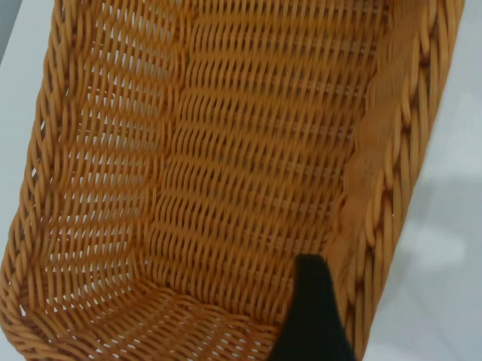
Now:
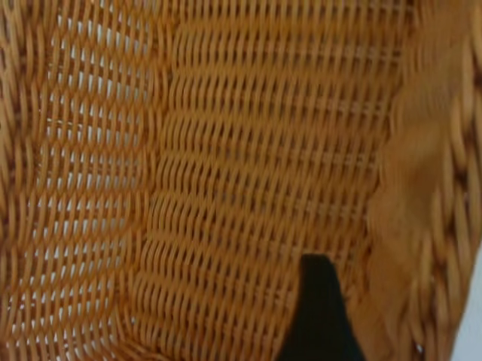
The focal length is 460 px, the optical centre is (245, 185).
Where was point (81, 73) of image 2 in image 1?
[117, 51]
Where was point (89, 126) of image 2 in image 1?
[121, 96]
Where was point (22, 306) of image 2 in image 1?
[59, 239]
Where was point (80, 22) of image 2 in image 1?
[119, 10]
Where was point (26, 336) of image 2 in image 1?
[61, 265]
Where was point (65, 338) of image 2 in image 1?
[91, 271]
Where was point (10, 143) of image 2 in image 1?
[59, 104]
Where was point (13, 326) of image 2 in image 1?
[51, 255]
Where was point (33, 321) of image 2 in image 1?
[67, 253]
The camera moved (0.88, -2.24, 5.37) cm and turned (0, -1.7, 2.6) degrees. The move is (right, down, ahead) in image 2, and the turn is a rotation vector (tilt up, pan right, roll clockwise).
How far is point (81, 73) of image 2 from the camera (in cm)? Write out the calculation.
Match in image 1: (117, 51)
Lens distortion: small
With the camera's turn undone = (117, 51) rotated by (0, 1.7, -2.6) degrees = (126, 58)
Disparity in x = 126 - 81 = 45 px
Pixels from centre = 126 - 245 = -119 px
Depth = (focal length * move right - pixels from centre * move ahead) / disparity = (460 * 0.88 - (-119) * 5.37) / 45 = (404.8 - (-639.03)) / 45 = 1043.83 / 45 = 23.2 cm
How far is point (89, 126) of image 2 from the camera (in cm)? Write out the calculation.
Match in image 1: (121, 96)
Lens distortion: small
With the camera's turn undone = (121, 96) rotated by (0, 1.7, -2.6) degrees = (132, 102)
Disparity in x = 132 - 89 = 43 px
Pixels from centre = 132 - 245 = -113 px
Depth = (focal length * move right - pixels from centre * move ahead) / disparity = (460 * 0.88 - (-113) * 5.37) / 43 = (404.8 - (-606.81)) / 43 = 1011.61 / 43 = 23.5 cm
